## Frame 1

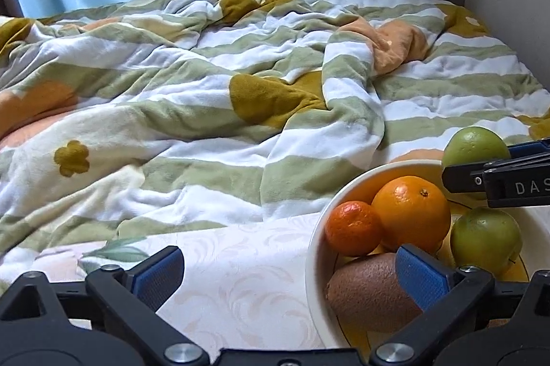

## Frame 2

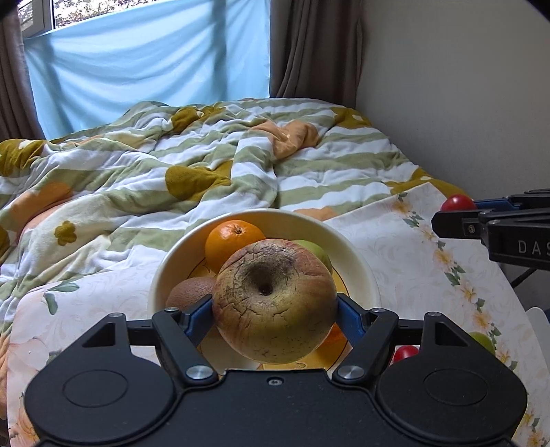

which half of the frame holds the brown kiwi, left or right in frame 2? Left.
